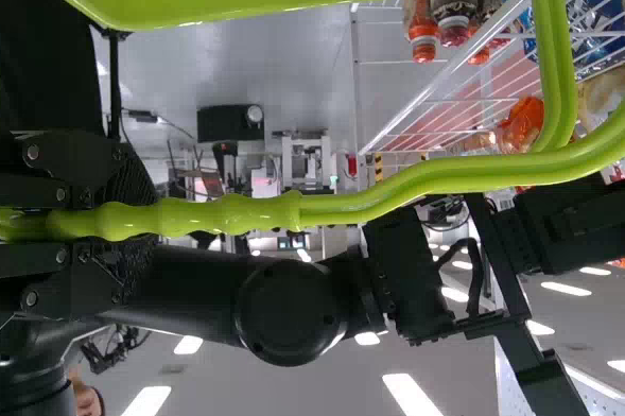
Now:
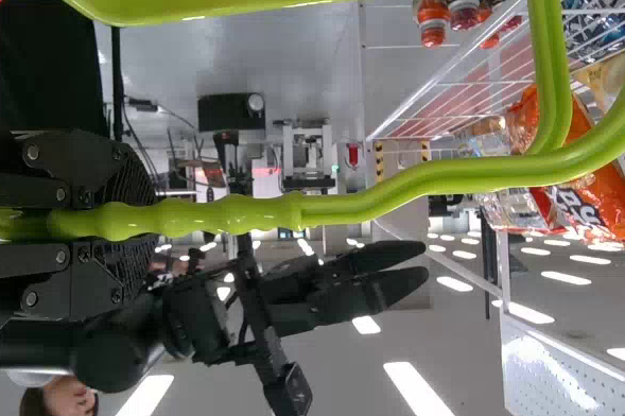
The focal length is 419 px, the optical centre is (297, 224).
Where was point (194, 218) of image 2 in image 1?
moved
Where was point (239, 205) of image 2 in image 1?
moved
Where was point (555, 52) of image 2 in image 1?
moved
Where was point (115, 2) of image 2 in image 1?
moved
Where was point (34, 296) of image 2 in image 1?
on the gripper
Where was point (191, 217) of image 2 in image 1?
moved
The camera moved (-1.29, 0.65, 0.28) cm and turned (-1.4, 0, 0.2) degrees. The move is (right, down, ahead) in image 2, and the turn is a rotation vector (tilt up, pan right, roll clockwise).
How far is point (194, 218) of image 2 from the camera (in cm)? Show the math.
Match in image 1: it moved, so can't triangulate
Depth: about 15.2 cm
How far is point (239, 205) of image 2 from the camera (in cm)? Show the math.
Match in image 1: it moved, so can't triangulate
Depth: about 15.6 cm
